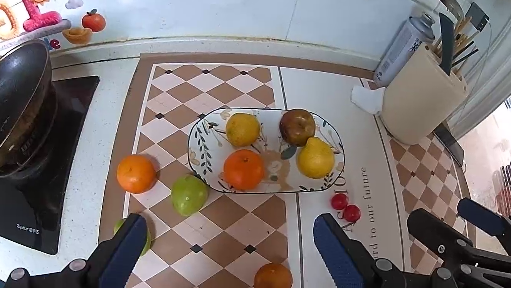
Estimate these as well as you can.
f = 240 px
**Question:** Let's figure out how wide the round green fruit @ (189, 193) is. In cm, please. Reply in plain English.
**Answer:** Roughly 5.7 centimetres.

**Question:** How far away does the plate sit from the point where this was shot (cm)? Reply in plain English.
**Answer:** Depth: 40.9 centimetres.

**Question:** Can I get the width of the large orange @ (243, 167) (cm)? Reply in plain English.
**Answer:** I'd say 6.1 centimetres.

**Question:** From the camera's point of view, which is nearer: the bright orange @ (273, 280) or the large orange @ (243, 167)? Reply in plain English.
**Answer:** Closer: the bright orange

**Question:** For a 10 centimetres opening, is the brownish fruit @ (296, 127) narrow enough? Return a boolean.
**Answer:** true

